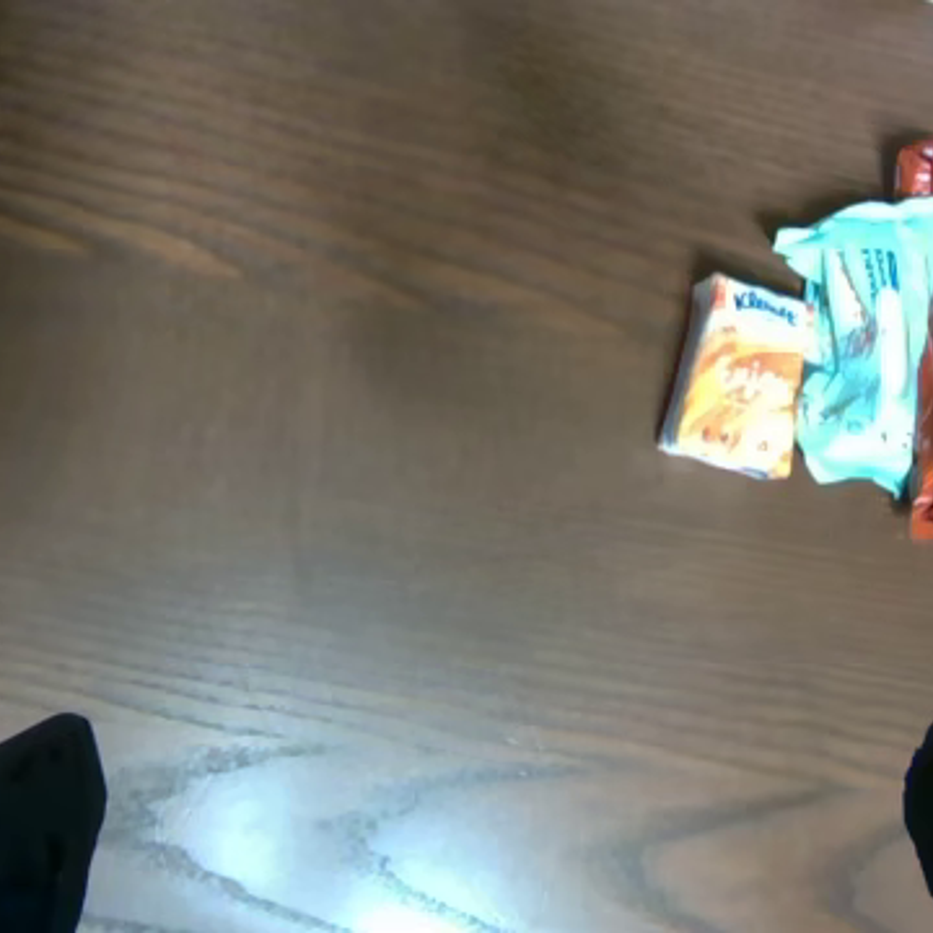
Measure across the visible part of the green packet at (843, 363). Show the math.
Actual span ≈ 11.3 cm
Opposite edges: (828, 479), (865, 205)
Apparent span = √((865 − 828)² + (479 − 205)²) = 276 px
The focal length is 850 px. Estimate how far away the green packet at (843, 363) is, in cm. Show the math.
Distance from the camera = focal length × actual span / apparent span = 850 × 11.3 / 276 = 34.8 cm
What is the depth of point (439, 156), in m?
0.35
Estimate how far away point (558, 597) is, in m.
0.35
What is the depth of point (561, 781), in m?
0.35
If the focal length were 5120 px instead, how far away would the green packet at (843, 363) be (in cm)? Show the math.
Distance from the camera = focal length × actual span / apparent span = 5120 × 11.3 / 276 = 209.6 cm
